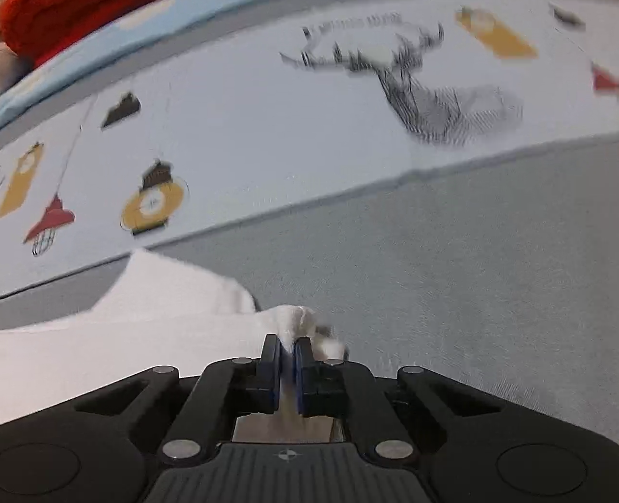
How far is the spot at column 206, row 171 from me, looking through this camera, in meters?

0.286m

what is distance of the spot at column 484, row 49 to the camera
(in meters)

0.314m

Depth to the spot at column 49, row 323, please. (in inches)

9.5in

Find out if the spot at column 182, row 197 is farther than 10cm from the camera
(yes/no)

Yes

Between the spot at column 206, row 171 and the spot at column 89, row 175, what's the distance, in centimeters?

15.5cm

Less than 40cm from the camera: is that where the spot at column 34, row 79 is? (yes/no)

No

